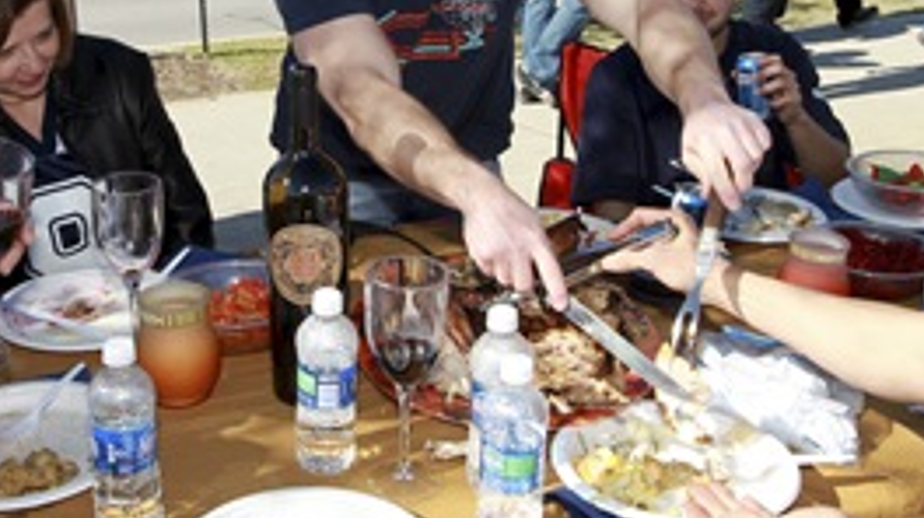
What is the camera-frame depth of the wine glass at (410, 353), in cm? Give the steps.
Edge pixels: (404, 254), (404, 481)
Real size across the line of sight ≈ 36.9 cm
Size in the image = 481 - 254 = 227 px
Focal length ≈ 1180 px
Depth = focal length × real size / size in the image = 1180 × 36.9 / 227 = 191.8 cm
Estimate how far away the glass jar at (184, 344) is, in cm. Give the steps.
Edge pixels: (164, 281), (192, 407)
Real size across the line of sight ≈ 24.8 cm
Size in the image = √((192 - 164)² + (407 - 281)²) = 129 px
Depth = focal length × real size / size in the image = 1180 × 24.8 / 129 = 226.9 cm
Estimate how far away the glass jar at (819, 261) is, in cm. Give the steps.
Edge pixels: (816, 225), (816, 292)
Real size across the line of sight ≈ 15.4 cm
Size in the image = 292 - 225 = 67 px
Depth = focal length × real size / size in the image = 1180 × 15.4 / 67 = 271.2 cm
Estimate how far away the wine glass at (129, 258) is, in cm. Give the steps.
Edge pixels: (132, 171), (132, 332)
Real size across the line of sight ≈ 33.7 cm
Size in the image = 332 - 171 = 161 px
Depth = focal length × real size / size in the image = 1180 × 33.7 / 161 = 247.0 cm
